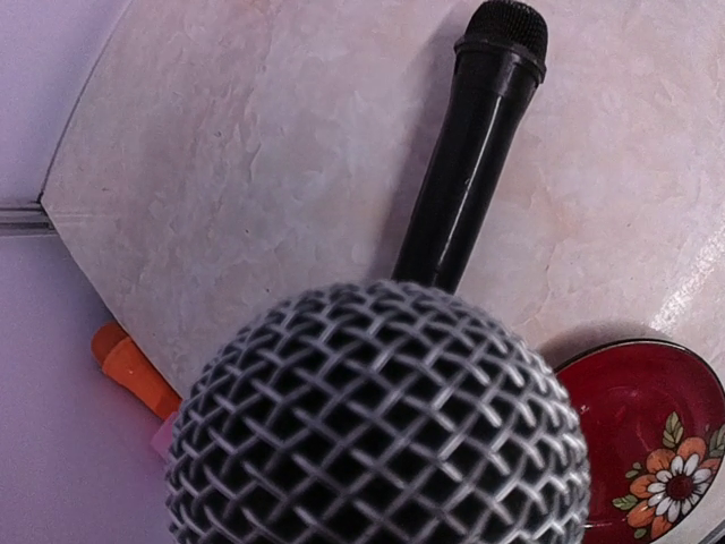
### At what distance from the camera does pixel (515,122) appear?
0.18 m

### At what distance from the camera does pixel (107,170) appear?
0.31 m

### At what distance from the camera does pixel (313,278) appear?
0.25 m

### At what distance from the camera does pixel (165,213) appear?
0.29 m

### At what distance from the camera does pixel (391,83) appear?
0.23 m

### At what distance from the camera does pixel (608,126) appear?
0.19 m

